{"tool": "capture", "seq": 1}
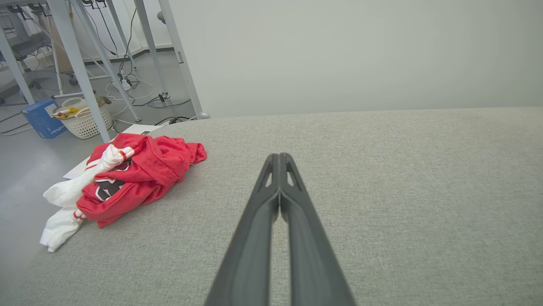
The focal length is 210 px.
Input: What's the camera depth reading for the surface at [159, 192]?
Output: Approx. 281 millimetres.
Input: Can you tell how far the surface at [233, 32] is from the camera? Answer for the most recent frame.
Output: Approx. 567 millimetres.
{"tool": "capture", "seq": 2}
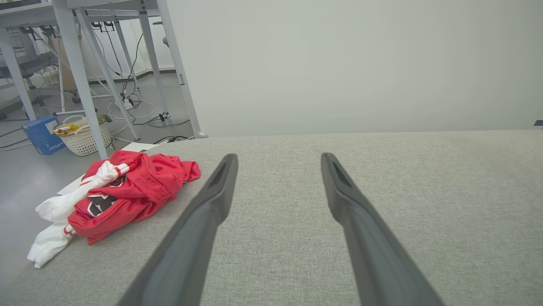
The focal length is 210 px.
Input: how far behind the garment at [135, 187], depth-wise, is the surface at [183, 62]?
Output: Approx. 373 millimetres.
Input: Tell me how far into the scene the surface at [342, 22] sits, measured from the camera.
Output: Approx. 526 millimetres.
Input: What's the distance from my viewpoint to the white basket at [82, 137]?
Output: Approx. 1085 millimetres.
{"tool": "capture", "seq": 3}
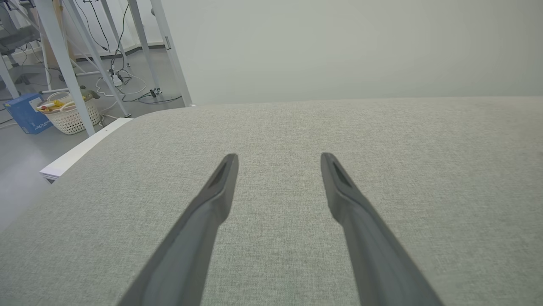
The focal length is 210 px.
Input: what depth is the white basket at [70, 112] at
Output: Approx. 1006 millimetres.
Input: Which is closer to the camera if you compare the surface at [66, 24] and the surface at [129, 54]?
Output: The surface at [66, 24].
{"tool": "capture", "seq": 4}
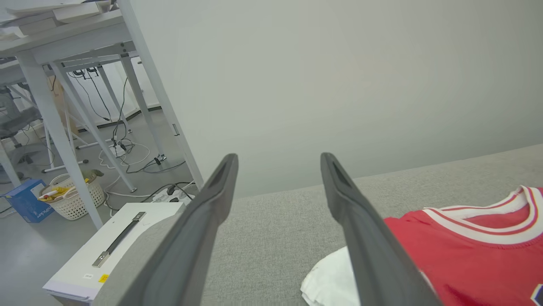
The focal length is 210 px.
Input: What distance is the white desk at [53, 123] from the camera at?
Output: Approx. 685 millimetres.
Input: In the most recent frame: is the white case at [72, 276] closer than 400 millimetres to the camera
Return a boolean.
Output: False
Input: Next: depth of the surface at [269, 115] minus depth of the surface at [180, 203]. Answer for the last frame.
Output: Approx. -186 millimetres.
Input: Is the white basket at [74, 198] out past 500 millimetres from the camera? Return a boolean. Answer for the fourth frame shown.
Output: True
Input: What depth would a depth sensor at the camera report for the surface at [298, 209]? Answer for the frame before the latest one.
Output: Approx. 197 millimetres.
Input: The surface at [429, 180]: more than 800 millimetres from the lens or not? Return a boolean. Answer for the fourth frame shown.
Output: False
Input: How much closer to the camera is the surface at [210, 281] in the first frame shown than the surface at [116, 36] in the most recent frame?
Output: 338 millimetres.
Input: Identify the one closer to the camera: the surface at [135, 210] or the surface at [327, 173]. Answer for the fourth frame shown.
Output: The surface at [327, 173].
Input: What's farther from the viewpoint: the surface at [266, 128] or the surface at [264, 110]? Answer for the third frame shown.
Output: The surface at [264, 110].
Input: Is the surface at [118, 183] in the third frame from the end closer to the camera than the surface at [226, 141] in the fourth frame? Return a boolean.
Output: True
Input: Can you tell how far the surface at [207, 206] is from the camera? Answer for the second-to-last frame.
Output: Approx. 71 millimetres.
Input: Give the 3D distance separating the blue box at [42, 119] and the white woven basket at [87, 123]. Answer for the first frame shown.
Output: Approx. 327 millimetres.
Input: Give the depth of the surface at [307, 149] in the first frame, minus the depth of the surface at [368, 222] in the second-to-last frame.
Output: 271 millimetres.
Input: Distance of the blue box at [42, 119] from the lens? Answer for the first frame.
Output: Approx. 1129 millimetres.
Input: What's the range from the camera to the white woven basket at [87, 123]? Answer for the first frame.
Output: Approx. 1090 millimetres.
